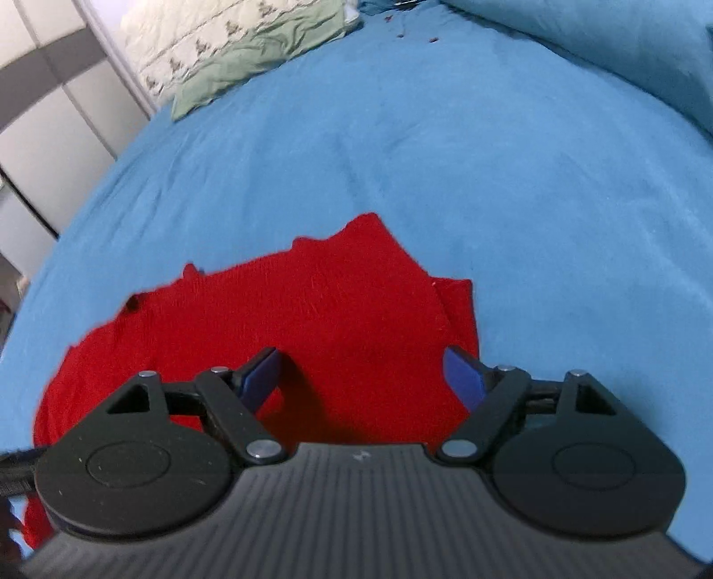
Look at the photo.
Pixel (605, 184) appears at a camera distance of 150 mm.
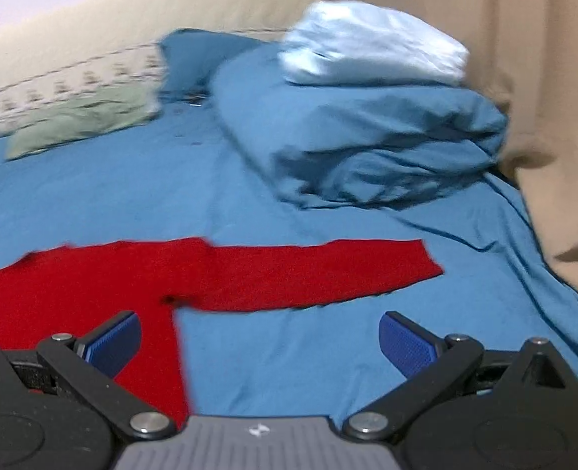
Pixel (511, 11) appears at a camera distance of 507 mm.
